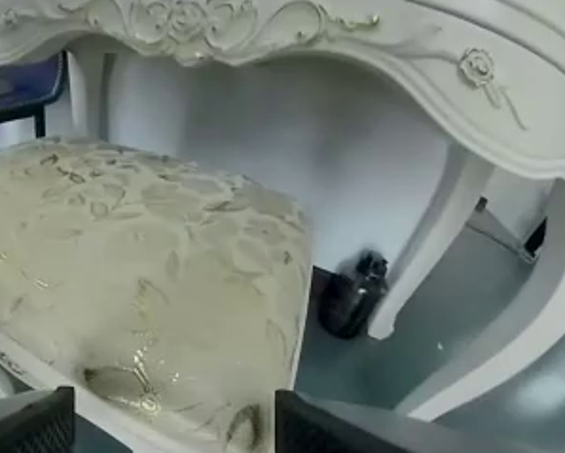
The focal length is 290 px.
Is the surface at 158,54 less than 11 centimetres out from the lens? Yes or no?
no
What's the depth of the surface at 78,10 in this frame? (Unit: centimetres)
~22.9 centimetres
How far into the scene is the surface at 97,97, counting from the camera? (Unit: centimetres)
~65.1 centimetres
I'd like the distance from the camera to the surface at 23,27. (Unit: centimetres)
~22.5 centimetres
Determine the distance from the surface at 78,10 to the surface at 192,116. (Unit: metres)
~0.469 metres
